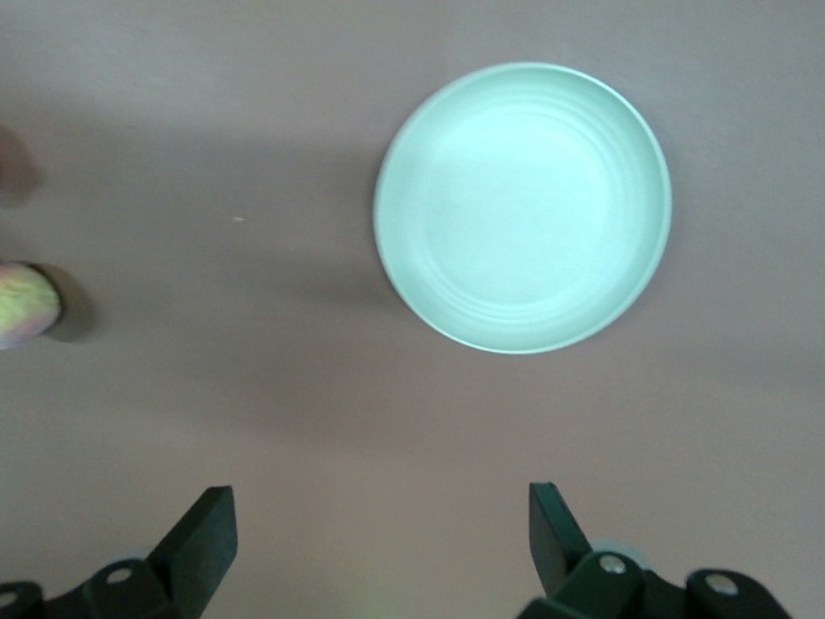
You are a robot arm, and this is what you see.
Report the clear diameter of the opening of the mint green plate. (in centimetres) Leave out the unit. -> 21.3
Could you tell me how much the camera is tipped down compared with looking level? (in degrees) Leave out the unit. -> 70
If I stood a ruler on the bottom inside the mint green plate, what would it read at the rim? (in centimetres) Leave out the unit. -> 1.5
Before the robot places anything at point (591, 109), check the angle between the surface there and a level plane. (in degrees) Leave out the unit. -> 21
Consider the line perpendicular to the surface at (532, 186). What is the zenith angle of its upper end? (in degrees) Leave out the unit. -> 1
